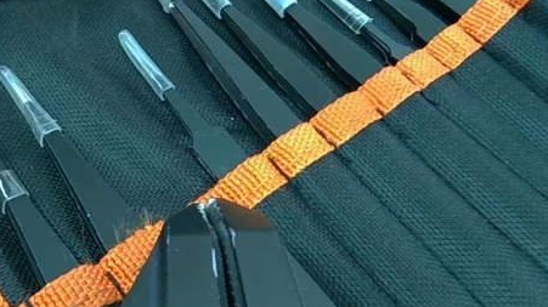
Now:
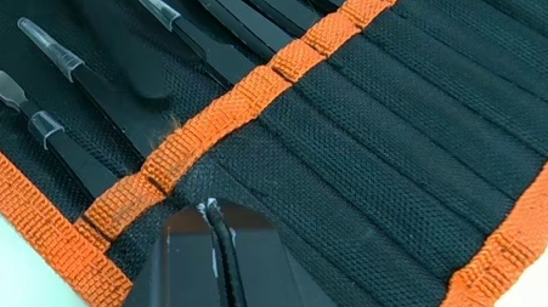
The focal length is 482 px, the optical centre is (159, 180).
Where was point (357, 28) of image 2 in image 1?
[378, 114]
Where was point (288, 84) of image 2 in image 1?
[283, 180]
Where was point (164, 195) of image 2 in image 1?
[122, 297]
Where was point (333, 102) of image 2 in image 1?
[334, 204]
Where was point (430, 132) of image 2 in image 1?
[443, 256]
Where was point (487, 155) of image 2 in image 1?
[509, 295]
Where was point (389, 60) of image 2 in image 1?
[409, 157]
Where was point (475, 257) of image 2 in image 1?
out of view
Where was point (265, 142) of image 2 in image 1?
hidden
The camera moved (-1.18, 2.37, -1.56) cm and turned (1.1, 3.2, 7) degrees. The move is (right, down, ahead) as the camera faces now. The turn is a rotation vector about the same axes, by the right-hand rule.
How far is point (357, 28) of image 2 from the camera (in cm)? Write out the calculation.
Same point in image 1: (378, 114)
Lens distortion: small
Without the rotation = (378, 114) rotated by (-1.1, -3.2, -7) degrees = (337, 101)
Disparity in y = 101 - 28 = 73 px
Pixels from centre = 101 - 180 = -79 px
Depth = (focal length * move down - pixels from centre * move ahead) / disparity = (482 * 2.37 - (-79) * (-1.56)) / 73 = (1142.34 - 123.24) / 73 = 1019.1 / 73 = 14.0 cm
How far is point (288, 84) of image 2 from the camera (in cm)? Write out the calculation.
Same point in image 1: (283, 180)
Lens distortion: small
Without the rotation = (283, 180) rotated by (-1.1, -3.2, -7) degrees = (254, 176)
Disparity in y = 176 - 84 = 92 px
Pixels from centre = 176 - 180 = -4 px
Depth = (focal length * move down - pixels from centre * move ahead) / disparity = (482 * 2.37 - (-4) * (-1.56)) / 92 = (1142.34 - 6.24) / 92 = 1136.1 / 92 = 12.3 cm
